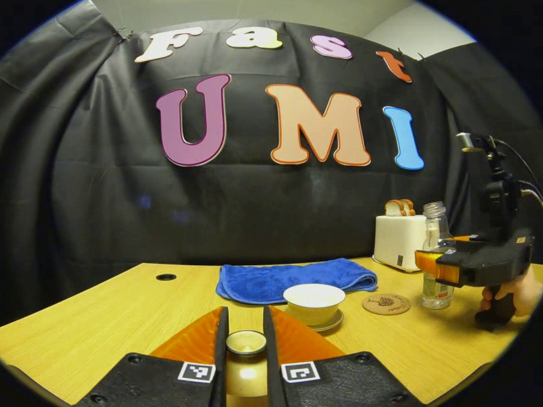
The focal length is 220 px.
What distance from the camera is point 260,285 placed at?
0.38 meters

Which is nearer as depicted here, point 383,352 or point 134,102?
point 383,352

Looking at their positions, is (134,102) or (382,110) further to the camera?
(382,110)

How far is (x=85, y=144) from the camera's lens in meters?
0.47

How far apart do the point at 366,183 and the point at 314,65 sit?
1.807 ft

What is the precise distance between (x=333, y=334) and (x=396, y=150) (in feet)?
2.40

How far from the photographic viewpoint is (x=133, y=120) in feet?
1.87

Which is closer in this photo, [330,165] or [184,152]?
[184,152]

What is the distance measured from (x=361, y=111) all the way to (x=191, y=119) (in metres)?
0.59

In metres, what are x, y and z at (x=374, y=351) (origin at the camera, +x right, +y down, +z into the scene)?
(0.132, 0.193, 0.170)

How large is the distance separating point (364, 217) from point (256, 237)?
1.189ft

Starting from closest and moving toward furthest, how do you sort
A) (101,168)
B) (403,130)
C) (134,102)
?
1. (101,168)
2. (134,102)
3. (403,130)

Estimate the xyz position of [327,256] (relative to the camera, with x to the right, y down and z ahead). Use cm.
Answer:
(18.6, 18.9, 64.9)

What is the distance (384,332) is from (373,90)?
0.91 meters

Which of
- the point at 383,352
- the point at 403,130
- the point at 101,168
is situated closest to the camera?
the point at 383,352

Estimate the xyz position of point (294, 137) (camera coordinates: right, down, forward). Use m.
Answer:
(0.071, -0.225, 0.607)

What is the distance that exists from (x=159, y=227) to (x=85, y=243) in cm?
26.3

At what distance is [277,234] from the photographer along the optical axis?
2.061 feet

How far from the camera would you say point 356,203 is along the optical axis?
65.2 centimetres

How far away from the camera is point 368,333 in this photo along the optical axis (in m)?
0.21

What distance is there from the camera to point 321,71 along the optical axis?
2.164ft

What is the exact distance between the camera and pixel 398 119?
68.4 cm

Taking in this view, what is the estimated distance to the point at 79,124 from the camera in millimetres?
442
